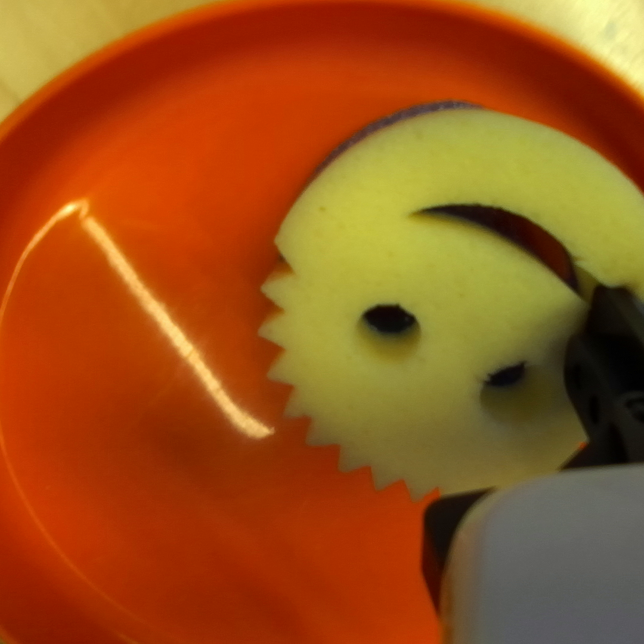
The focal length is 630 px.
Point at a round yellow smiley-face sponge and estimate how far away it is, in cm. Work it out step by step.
Pixel: (447, 274)
Edges: (360, 468), (543, 125)
Size in pixels = sqrt((543 - 360)^2 + (468 - 125)^2) = 389 px
True size ≈ 9.9 cm
Distance from the camera = focal length * true size / size in pixels = 630 * 9.9 / 389 = 16.0 cm
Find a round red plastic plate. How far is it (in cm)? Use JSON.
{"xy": [77, 358], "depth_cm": 18.9}
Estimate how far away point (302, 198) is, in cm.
14.5
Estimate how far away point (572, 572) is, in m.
0.068
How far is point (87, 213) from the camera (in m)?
0.174
